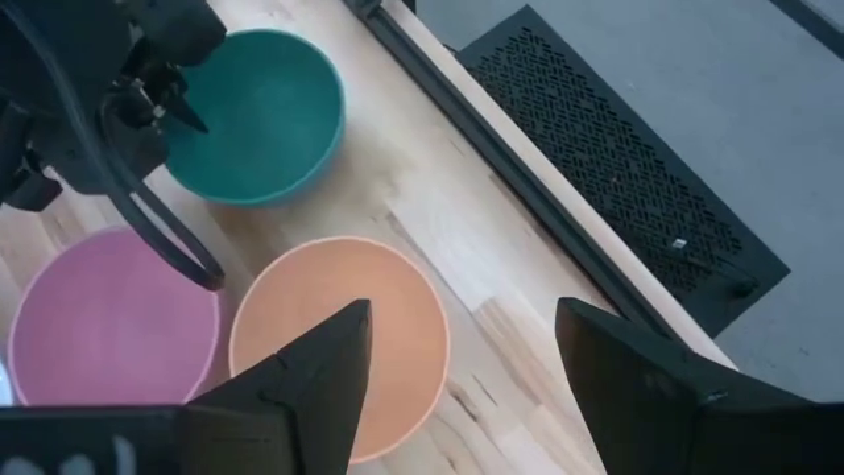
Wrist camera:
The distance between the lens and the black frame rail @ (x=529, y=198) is 36.9 cm.
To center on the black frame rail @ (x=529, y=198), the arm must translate right.
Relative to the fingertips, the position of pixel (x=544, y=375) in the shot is lower.
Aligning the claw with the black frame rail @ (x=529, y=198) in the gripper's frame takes 8.0 cm to the right and 4.1 cm down.
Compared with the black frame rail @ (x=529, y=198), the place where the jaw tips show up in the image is lower.
